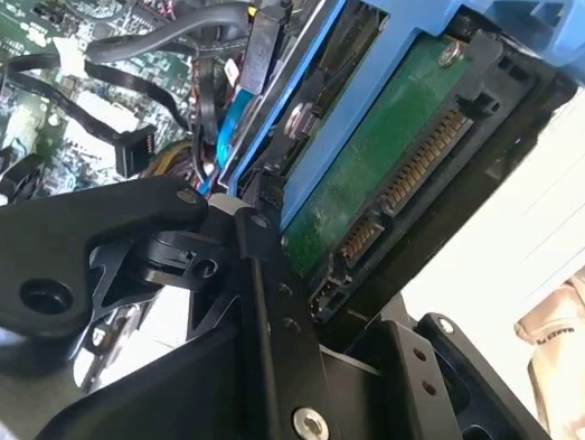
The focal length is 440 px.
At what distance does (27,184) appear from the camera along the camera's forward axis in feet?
1.037

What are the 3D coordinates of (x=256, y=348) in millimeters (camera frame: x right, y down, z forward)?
(-6, 22, 74)

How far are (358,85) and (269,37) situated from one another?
0.093 feet

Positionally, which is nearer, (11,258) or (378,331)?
(11,258)

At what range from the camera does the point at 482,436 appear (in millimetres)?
96

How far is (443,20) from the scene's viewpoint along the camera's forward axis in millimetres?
98

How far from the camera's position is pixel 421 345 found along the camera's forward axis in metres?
0.099

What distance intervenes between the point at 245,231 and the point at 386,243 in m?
0.033

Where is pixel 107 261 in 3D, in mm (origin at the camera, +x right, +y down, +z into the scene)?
(-38, 9, 89)

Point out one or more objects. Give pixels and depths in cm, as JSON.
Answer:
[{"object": "disk", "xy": [373, 178], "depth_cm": 10.5}]

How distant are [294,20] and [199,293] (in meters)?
0.153

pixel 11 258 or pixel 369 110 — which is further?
pixel 369 110

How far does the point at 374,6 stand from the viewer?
14.0cm

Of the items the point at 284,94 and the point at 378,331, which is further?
the point at 284,94

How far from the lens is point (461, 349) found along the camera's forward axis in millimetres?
109

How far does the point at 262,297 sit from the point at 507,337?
0.512m

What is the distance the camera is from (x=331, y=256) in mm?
106

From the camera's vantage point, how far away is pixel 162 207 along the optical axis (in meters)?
0.096
